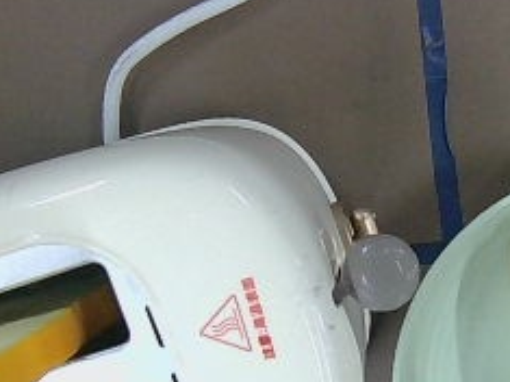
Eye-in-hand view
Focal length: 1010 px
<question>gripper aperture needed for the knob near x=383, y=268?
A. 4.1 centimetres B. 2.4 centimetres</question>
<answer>B</answer>
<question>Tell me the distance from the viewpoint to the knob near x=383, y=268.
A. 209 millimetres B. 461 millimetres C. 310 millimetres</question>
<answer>C</answer>
